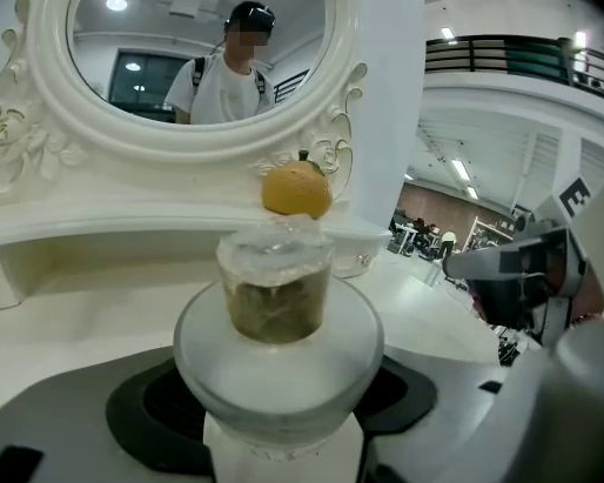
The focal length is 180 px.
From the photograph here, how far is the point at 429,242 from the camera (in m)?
4.169

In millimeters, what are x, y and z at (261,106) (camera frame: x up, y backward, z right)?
(217, -243, -58)

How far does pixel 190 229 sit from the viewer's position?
13.9 centimetres

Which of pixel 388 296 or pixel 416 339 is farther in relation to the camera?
pixel 388 296

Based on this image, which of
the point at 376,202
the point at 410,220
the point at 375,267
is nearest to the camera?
the point at 375,267

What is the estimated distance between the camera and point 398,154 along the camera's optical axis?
52.5 centimetres

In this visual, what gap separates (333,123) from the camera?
304mm

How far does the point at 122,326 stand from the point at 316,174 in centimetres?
26.7

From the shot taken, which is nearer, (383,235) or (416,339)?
(416,339)

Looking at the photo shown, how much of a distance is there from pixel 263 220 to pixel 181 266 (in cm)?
13.8

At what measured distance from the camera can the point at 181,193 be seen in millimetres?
203

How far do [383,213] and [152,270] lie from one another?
25.06 inches

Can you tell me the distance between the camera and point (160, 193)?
186mm

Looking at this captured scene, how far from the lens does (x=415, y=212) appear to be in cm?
453.9

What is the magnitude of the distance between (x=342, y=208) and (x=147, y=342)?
40.8 cm

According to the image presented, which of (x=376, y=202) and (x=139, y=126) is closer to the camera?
(x=139, y=126)

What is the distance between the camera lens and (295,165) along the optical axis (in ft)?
0.708

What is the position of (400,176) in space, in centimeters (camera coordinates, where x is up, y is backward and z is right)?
(22.3, -57.3, 34.0)

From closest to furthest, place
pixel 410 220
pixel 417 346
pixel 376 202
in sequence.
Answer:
1. pixel 417 346
2. pixel 376 202
3. pixel 410 220

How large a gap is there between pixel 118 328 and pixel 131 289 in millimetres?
56

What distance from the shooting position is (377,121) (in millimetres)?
417

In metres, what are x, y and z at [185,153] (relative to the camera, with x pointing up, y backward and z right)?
(0.116, -0.185, -0.144)

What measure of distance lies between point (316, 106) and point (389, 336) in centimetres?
35.5
